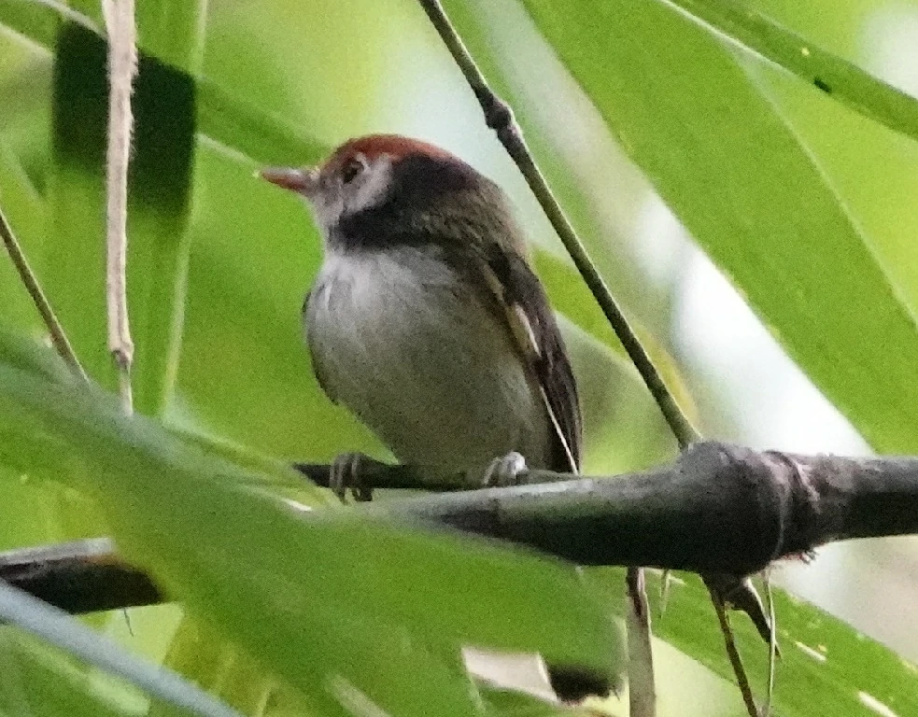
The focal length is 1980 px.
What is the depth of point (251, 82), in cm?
29.5
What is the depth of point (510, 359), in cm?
27.4
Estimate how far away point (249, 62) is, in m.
0.295
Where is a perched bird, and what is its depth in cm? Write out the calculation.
Location: (439, 321)
Edge pixels: (350, 144), (607, 690)
Size in the image = sqrt((607 - 350)**2 + (690 - 144)**2) = 603 px
Real size ~ 8.4 cm
Depth = focal length * real size / size in the image = 1980 * 8.4 / 603 = 27.6 cm
